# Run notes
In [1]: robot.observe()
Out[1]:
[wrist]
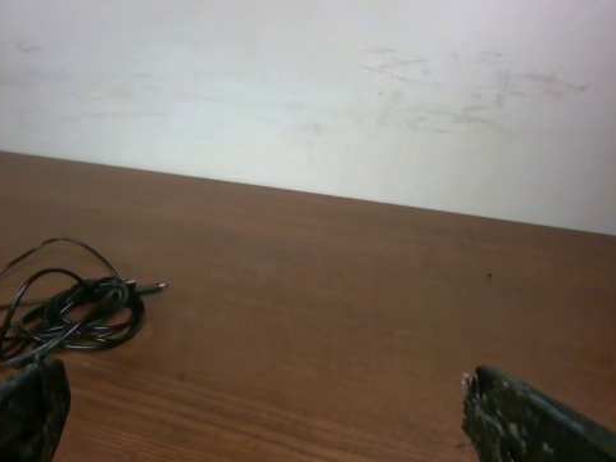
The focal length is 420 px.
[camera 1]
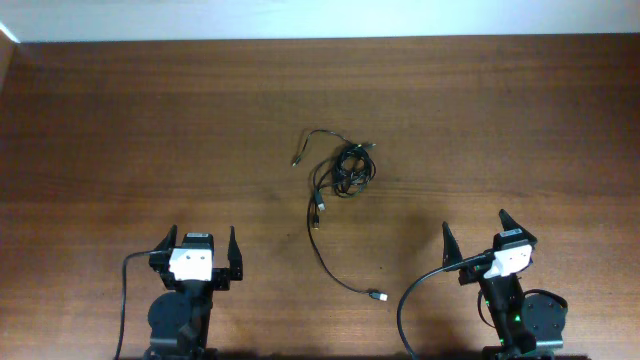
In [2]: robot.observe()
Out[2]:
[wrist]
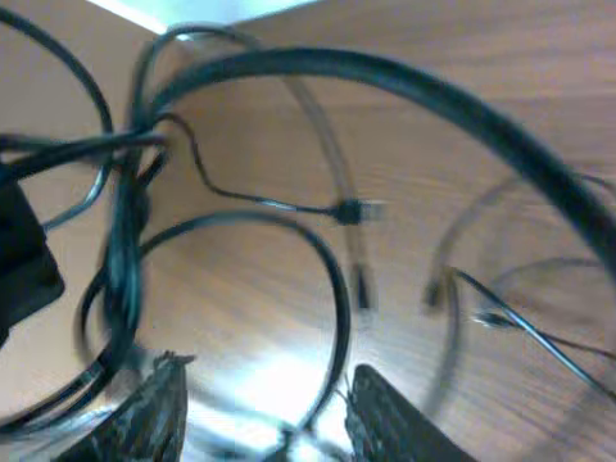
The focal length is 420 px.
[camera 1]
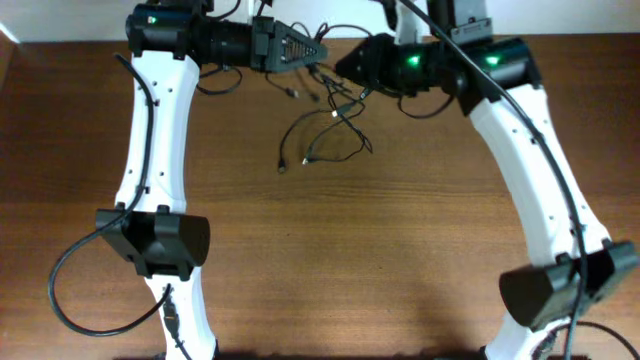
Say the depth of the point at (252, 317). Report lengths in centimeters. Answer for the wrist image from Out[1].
37.7 cm.
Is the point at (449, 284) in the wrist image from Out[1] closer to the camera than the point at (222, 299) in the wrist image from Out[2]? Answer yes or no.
Yes.
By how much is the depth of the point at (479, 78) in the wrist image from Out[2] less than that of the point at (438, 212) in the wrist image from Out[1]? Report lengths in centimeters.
20.6 cm.
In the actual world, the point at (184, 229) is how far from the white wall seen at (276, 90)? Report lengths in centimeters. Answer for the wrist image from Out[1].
23.2 cm.
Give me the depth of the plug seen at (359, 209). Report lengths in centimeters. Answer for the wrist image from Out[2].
49.1 cm.
